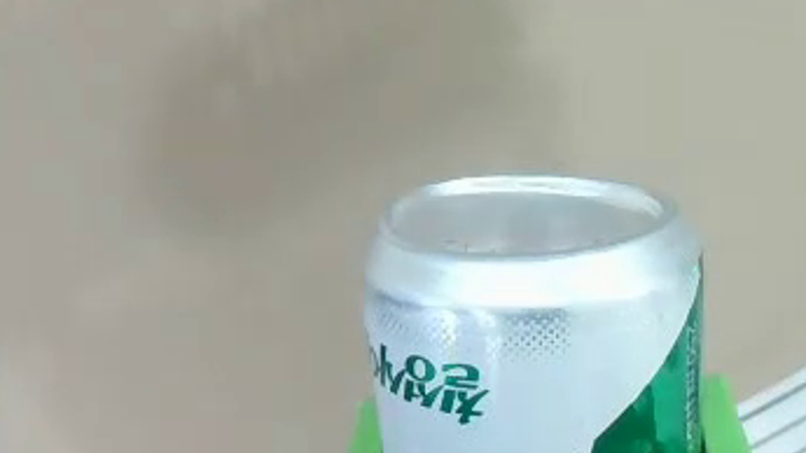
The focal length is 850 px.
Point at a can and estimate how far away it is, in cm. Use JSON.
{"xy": [533, 302], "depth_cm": 10.1}
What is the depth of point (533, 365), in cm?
10.2
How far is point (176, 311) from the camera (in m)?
0.382
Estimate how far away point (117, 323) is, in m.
0.379
